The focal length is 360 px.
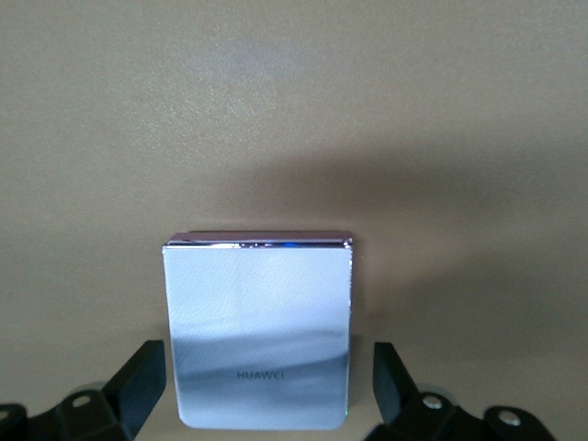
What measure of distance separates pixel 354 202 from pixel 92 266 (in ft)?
0.395

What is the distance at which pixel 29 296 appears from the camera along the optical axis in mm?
165

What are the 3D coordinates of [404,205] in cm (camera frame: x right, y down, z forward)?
(4.4, -0.7, 14.4)

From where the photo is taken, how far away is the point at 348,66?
13.6cm

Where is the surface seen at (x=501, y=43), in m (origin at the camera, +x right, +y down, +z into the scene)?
(0.076, -0.066, 0.130)

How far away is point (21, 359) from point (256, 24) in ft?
0.623

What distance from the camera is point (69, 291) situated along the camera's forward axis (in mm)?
163

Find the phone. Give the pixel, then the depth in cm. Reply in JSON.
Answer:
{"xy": [258, 331], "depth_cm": 14.0}

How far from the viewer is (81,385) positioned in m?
0.173

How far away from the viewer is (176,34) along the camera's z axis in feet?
0.453

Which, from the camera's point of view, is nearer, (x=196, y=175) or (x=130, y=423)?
(x=130, y=423)

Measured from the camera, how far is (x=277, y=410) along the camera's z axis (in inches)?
5.77

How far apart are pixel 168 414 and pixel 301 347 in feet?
0.277

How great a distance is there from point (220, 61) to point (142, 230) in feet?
0.256

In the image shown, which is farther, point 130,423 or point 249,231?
point 249,231

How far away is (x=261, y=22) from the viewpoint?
13.5 centimetres

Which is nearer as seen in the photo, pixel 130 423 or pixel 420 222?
pixel 130 423

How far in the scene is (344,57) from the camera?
13.5cm
